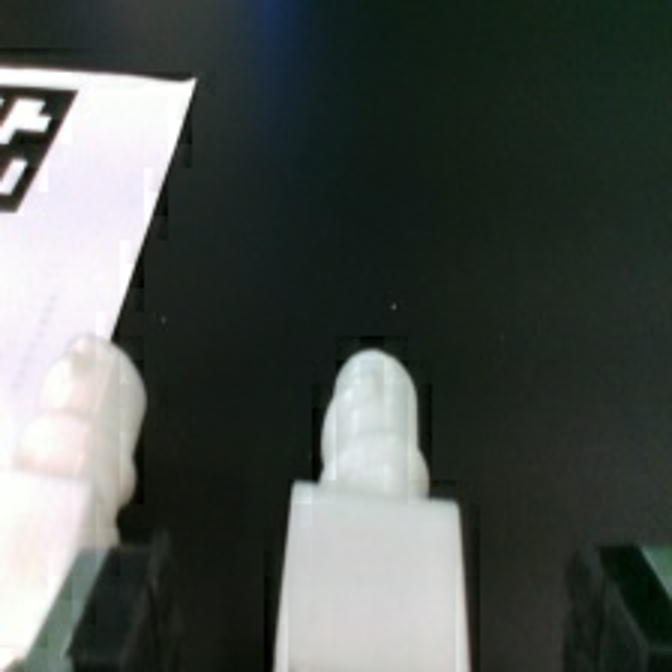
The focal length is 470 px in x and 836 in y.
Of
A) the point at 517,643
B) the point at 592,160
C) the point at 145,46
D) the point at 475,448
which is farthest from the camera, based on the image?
the point at 145,46

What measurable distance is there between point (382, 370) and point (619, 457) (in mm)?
70

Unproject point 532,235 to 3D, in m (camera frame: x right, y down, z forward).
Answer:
(0.067, -0.019, 0.166)

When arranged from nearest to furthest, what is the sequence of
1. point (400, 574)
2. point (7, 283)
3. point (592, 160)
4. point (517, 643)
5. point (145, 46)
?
1. point (400, 574)
2. point (517, 643)
3. point (7, 283)
4. point (592, 160)
5. point (145, 46)

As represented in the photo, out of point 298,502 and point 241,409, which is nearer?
point 298,502

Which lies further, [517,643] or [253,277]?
[253,277]

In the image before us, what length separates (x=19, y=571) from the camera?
0.078 metres

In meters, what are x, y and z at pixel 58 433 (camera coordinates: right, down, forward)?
(-0.056, 0.012, 0.095)

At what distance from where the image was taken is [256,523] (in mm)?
117

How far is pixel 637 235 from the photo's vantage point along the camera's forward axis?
16.7 cm

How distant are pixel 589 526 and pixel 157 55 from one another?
0.200m

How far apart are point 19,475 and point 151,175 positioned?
0.103 meters

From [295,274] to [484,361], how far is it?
0.061 metres

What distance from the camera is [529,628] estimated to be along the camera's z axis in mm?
107

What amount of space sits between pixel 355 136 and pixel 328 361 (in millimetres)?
71

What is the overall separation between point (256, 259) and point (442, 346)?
2.48 inches

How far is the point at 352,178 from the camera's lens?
0.585 feet

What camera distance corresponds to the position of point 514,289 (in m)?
0.154

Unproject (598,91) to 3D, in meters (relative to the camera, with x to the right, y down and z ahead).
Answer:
(0.113, -0.059, 0.208)

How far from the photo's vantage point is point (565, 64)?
21.8cm

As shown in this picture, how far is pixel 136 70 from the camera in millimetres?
210

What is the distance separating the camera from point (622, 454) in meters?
0.128

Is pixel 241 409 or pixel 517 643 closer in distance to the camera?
pixel 517 643
